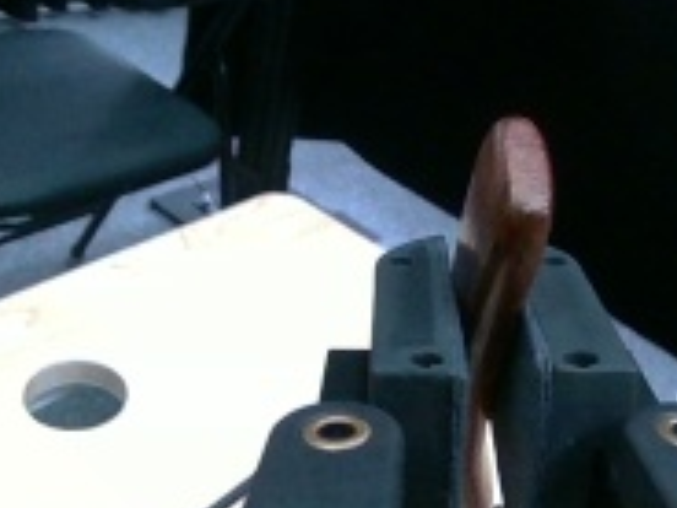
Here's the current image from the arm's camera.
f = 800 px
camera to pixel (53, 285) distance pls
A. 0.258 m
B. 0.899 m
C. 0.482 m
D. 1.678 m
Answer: C. 0.482 m
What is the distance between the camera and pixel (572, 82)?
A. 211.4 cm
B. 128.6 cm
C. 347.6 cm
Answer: B. 128.6 cm
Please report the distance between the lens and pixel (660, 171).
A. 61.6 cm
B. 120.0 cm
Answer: B. 120.0 cm
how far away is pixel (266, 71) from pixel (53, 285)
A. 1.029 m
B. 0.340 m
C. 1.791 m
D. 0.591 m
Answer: A. 1.029 m
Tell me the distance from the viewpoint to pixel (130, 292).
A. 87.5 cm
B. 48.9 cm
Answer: B. 48.9 cm
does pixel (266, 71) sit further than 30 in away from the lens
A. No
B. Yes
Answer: B. Yes
